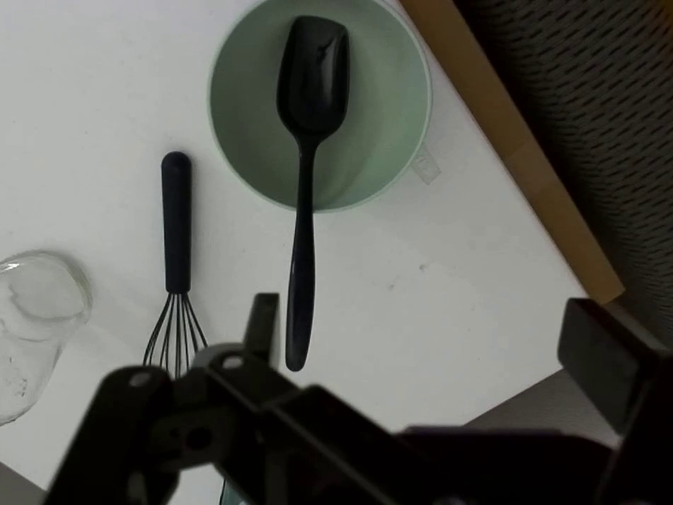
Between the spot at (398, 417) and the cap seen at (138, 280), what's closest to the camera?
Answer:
cap not found
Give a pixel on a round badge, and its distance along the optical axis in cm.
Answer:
not visible
